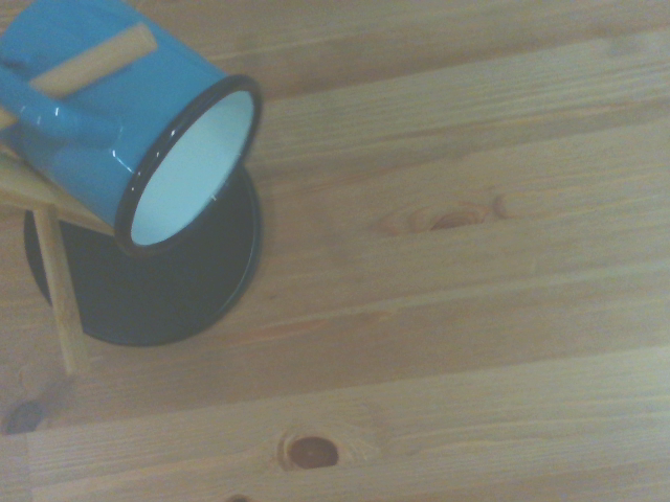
1. Length of the straight line joining point (130, 328) and the table at (471, 315)? Give it in inches. Roughly is fine. Return JSON.
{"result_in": 8}
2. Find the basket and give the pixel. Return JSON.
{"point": null}
